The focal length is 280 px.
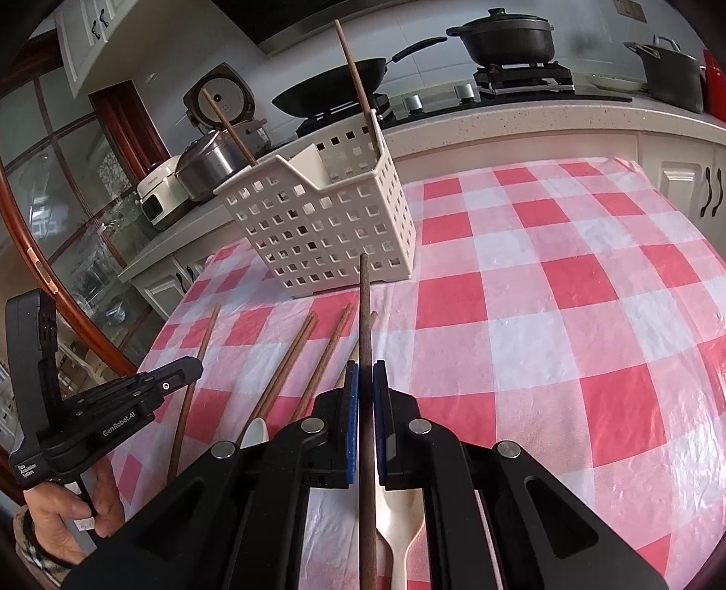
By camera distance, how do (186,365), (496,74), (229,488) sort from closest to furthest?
(229,488) < (186,365) < (496,74)

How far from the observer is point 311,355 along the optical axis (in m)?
0.237

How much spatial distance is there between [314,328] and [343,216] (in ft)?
0.346

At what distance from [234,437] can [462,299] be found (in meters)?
0.219

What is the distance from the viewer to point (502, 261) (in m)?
0.230

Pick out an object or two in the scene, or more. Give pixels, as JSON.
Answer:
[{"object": "chopstick", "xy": [365, 329]}]

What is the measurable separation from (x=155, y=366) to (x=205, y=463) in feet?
1.329

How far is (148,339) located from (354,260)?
1.205 metres

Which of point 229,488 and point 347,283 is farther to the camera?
point 347,283

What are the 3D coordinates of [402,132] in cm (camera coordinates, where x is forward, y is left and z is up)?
(36.7, -5.8, 23.9)

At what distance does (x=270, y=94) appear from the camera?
0.832 m

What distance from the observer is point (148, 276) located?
775 millimetres

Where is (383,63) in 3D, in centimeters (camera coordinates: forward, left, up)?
(50.8, -4.9, 54.8)

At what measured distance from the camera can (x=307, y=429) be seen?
0.228ft

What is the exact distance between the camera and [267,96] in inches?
33.00

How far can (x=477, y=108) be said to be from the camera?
366mm

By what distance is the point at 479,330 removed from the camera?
190 mm

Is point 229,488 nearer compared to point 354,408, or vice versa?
point 229,488
